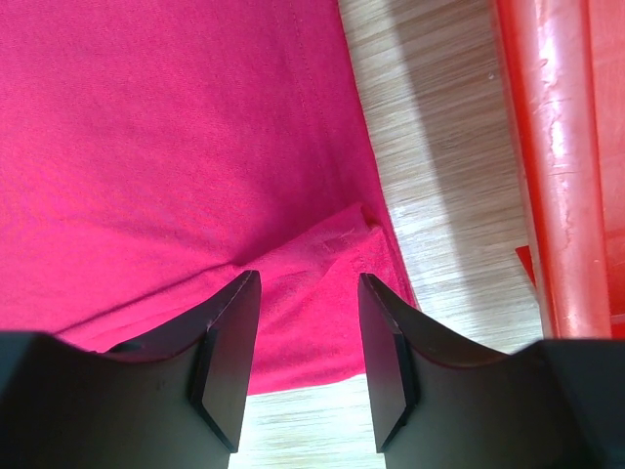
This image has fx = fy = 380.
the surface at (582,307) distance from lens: 9.1 centimetres
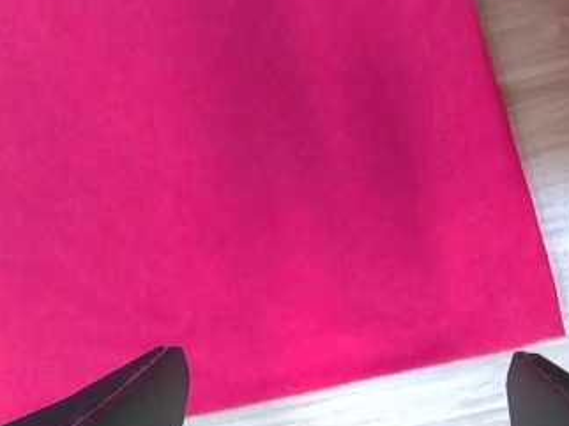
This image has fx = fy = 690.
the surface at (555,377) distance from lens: 11.7 centimetres
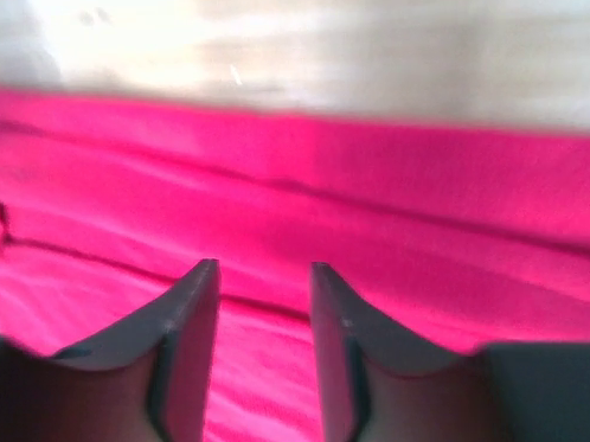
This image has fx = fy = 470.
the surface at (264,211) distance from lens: 18.2 centimetres
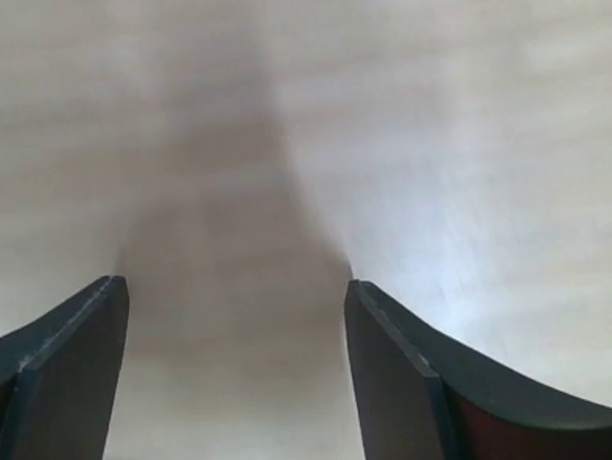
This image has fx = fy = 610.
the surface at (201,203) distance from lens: 15.1 centimetres
